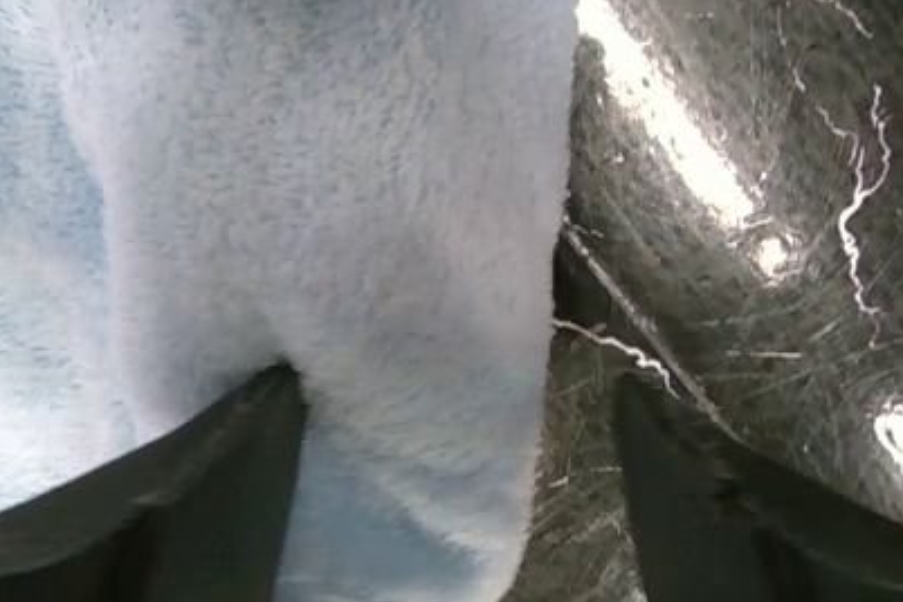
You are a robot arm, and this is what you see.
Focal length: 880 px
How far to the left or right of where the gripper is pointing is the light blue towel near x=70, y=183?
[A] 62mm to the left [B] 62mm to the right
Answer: A
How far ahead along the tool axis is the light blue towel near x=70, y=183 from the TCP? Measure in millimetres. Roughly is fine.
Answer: 21mm.
